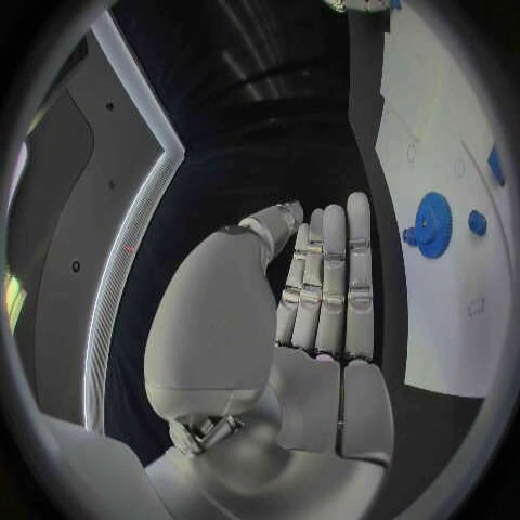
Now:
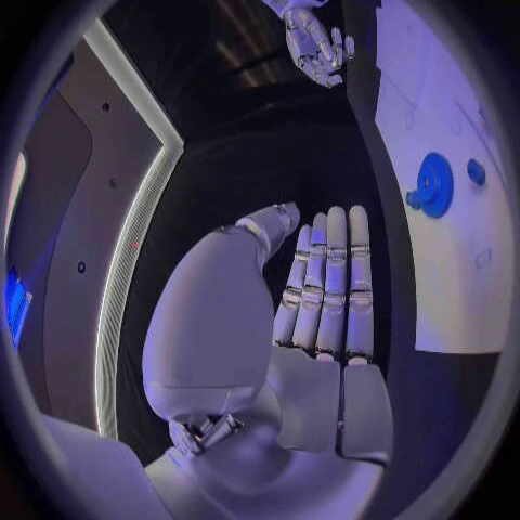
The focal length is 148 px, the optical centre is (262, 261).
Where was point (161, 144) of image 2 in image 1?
[163, 150]
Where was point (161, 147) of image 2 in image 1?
[162, 153]
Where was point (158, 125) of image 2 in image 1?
[161, 130]
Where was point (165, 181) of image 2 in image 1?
[164, 187]
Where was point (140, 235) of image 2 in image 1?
[136, 239]
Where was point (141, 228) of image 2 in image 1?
[138, 232]
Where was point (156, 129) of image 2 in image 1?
[158, 134]
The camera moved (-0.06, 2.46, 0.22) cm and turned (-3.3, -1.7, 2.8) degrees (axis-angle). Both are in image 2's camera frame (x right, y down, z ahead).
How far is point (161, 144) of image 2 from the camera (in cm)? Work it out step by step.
Match in image 1: (163, 150)
Lens distortion: too large to triangulate
Depth ≈ 104.3 cm
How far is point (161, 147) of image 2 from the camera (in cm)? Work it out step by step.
Match in image 1: (162, 153)
Lens distortion: too large to triangulate
Depth ≈ 105.1 cm
